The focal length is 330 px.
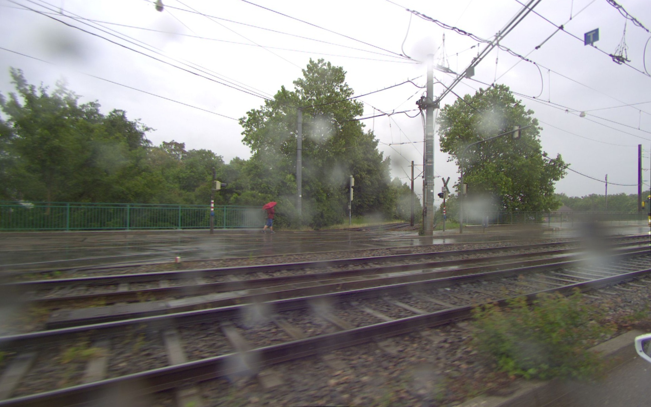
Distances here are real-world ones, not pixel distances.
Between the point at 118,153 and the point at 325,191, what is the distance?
17560mm

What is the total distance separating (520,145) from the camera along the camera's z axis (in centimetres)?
3339

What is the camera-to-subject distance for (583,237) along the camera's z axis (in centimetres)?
1595

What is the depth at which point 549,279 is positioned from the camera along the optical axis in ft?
23.9

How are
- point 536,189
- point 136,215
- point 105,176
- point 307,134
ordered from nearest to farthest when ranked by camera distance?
1. point 105,176
2. point 136,215
3. point 307,134
4. point 536,189

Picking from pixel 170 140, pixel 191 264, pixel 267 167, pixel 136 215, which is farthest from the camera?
pixel 170 140

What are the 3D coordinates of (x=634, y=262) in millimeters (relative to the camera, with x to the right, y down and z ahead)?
(8935, 1581, 9727)

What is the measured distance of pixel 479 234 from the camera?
20845 mm

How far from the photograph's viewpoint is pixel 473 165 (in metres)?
36.3

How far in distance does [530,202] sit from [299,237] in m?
26.8

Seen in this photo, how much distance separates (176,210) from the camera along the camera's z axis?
1945 cm

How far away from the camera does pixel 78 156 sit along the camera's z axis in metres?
16.0

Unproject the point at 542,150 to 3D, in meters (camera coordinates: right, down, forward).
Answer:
(19.96, -4.93, 31.03)

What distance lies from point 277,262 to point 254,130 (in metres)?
20.1

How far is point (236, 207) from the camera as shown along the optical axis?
20.6 metres

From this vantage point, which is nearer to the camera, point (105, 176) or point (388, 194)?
point (105, 176)

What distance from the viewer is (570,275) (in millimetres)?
7826

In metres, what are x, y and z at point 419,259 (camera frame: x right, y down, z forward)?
(2.76, 1.54, 10.02)

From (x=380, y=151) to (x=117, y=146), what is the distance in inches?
1193

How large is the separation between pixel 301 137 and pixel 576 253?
68.1 ft

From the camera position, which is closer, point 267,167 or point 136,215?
point 136,215

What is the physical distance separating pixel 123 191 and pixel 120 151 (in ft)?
10.5
